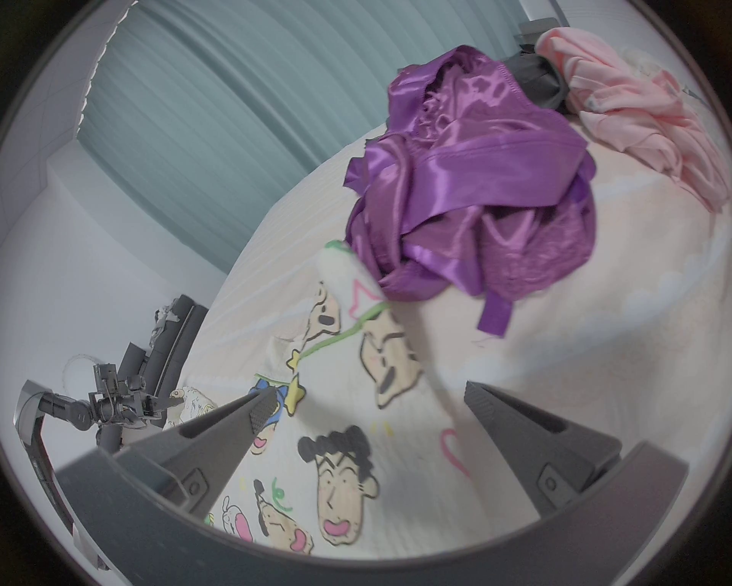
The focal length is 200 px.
The distance between the lens and the surface at (x=368, y=316) is 78 millimetres.
In terms of distance to the camera, between the surface at (x=305, y=185) and the surface at (x=243, y=244) the larger belongs to the surface at (x=243, y=244).
Of the surface at (x=238, y=156) and the surface at (x=365, y=238), the one farther from the camera is the surface at (x=238, y=156).
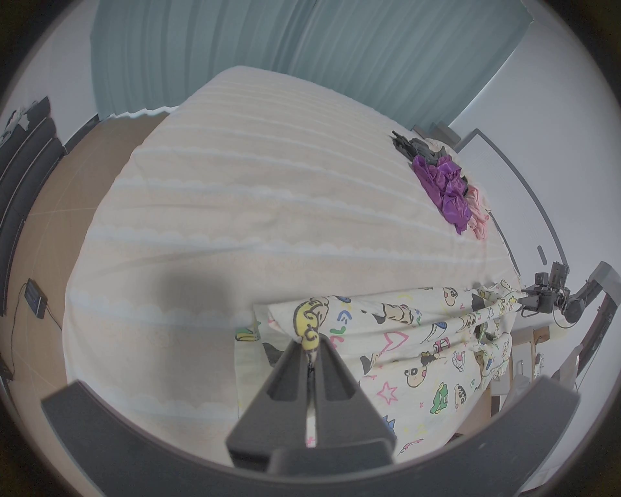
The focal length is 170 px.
The distance between the lens and the surface at (x=188, y=370) is 97 millimetres.
In terms of distance to the camera, between the surface at (x=299, y=147) and the surface at (x=440, y=176) the larger belongs to the surface at (x=440, y=176).
Of the surface at (x=310, y=127) and the surface at (x=370, y=280), the one farther from the camera is the surface at (x=310, y=127).
